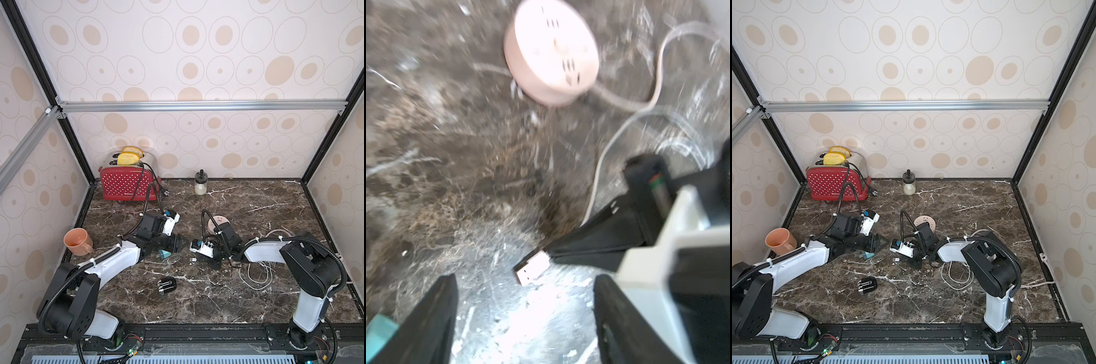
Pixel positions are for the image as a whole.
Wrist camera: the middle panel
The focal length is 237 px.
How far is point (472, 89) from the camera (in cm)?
21.6
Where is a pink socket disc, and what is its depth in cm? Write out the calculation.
Location: (552, 49)
Edges: (518, 5), (580, 94)
Size in the image = √((580 - 518)² + (94 - 5)²) = 108 px
True size ≈ 10.0 cm
Depth = focal length · true size / size in the image = 237 · 10.0 / 108 = 21.9 cm
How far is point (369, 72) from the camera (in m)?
0.181
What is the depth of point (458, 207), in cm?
18.6
